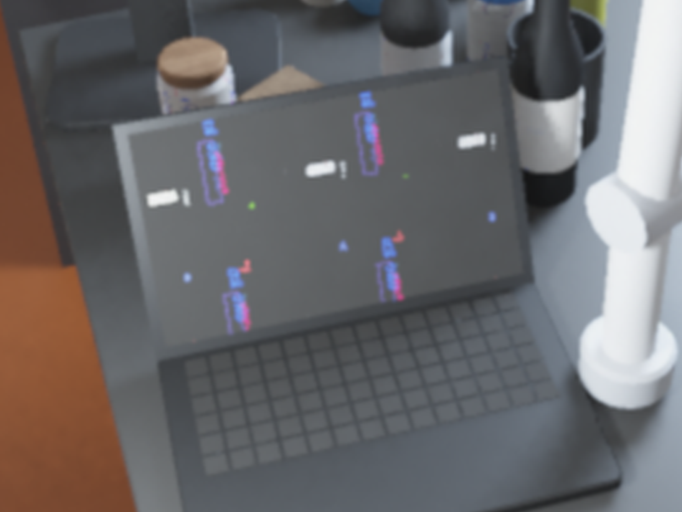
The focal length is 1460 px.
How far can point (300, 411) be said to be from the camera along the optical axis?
1.092 meters

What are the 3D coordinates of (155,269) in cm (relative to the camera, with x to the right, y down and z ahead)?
(-13.8, 1.0, 111.6)

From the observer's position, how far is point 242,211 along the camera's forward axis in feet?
3.660

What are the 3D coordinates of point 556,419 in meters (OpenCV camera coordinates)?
(0.158, 0.119, 1.073)

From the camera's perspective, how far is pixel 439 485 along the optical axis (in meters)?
1.037

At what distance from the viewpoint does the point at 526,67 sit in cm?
116.2

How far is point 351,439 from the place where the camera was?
106.9cm

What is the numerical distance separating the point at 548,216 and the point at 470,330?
0.160 meters

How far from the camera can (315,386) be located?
1107 millimetres

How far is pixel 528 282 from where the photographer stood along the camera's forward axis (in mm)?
1173

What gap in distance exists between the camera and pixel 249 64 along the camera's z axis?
1407 mm

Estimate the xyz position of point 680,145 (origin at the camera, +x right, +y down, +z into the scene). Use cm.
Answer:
(22.0, -7.1, 93.2)

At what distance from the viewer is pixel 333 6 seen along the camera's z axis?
4.885 ft
